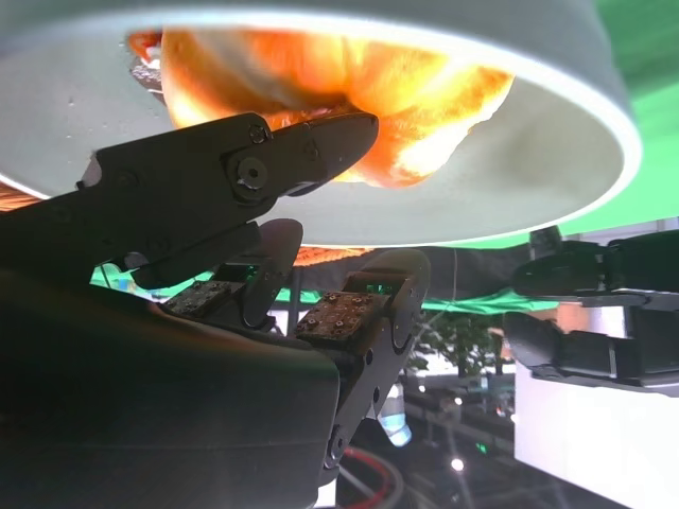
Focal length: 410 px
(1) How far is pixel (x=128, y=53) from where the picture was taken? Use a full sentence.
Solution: Pixel (x=128, y=53) is at a depth of 15.2 cm.
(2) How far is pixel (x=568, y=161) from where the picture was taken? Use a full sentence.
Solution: Pixel (x=568, y=161) is at a depth of 15.0 cm.
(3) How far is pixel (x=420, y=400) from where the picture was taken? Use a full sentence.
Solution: Pixel (x=420, y=400) is at a depth of 464.6 cm.
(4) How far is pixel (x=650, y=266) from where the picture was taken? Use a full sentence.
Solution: Pixel (x=650, y=266) is at a depth of 17.8 cm.
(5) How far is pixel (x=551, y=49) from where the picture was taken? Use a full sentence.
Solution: Pixel (x=551, y=49) is at a depth of 6.8 cm.
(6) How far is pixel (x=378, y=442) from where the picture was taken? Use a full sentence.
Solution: Pixel (x=378, y=442) is at a depth of 505.8 cm.
